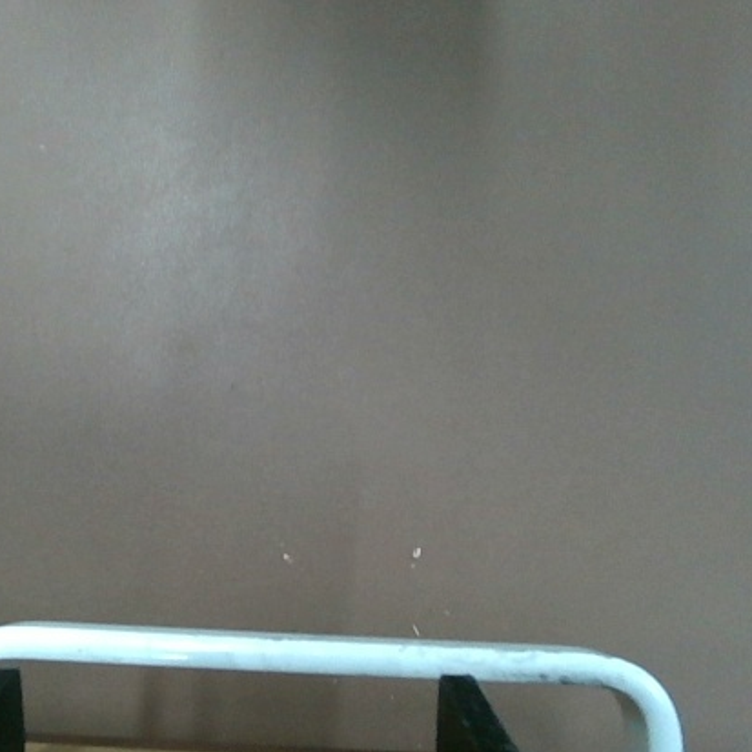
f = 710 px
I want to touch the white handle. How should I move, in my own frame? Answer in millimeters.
94 right, 3 down and 11 back

